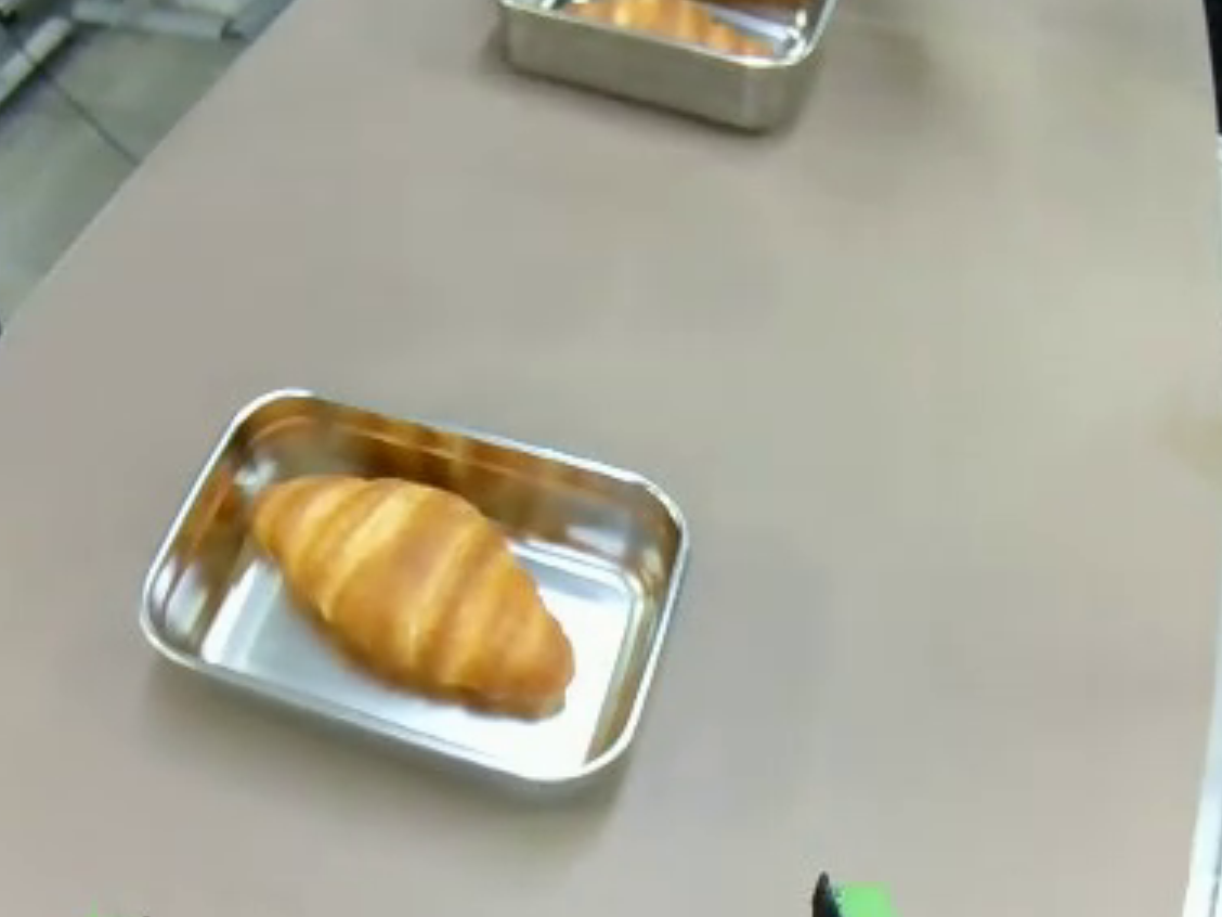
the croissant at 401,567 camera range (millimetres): 434
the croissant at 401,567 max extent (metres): 0.130
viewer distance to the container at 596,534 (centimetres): 47.1
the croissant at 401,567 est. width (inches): 2.9
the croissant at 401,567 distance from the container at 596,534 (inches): 3.4
